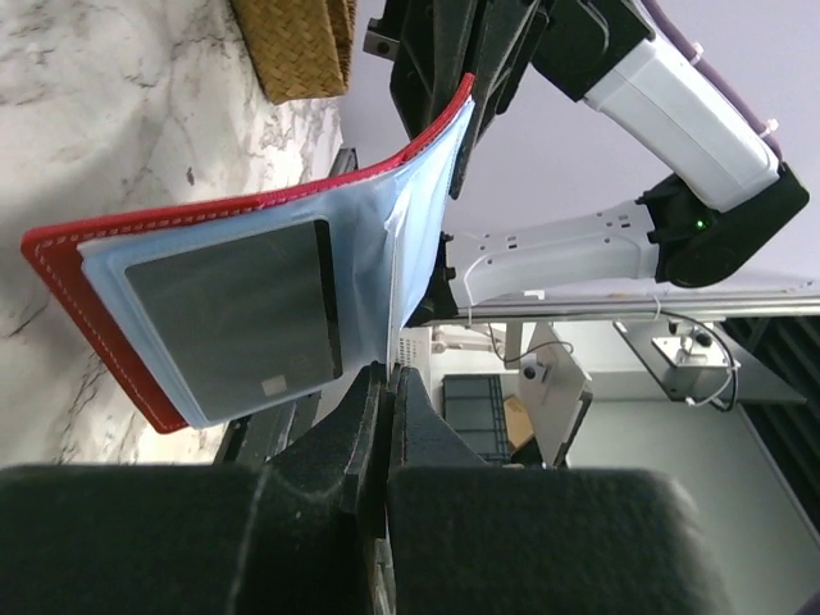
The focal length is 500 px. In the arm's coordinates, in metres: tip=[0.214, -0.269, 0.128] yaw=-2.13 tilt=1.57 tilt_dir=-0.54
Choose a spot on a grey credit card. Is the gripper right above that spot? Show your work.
Grey credit card: at (244, 314)
Where the gripper would land: (13, 395)
Gap right in the picture: about -0.011 m (as if seen from straight overhead; perspective puts the point's pixel right of the landing spot)
Gap up in the picture: about 0.019 m
Picture right, in the arm's axes = (cos(yaw), sin(yaw)) = (cos(-2.13), sin(-2.13)) = (-0.531, -0.848)
Picture up, in the arm's axes = (-sin(yaw), cos(yaw)) = (0.848, -0.531)
Move = gap right * picture right + gap up * picture up = -0.011 * (-0.531, -0.848) + 0.019 * (0.848, -0.531) = (0.022, -0.001) m
Target = tip + move = (0.214, -0.269) + (0.022, -0.001) = (0.236, -0.270) m
Length of the move = sqrt(0.022^2 + (-0.001)^2) = 0.022 m
Lined up (within 0.02 m)? 0.022 >= 0.02, so no
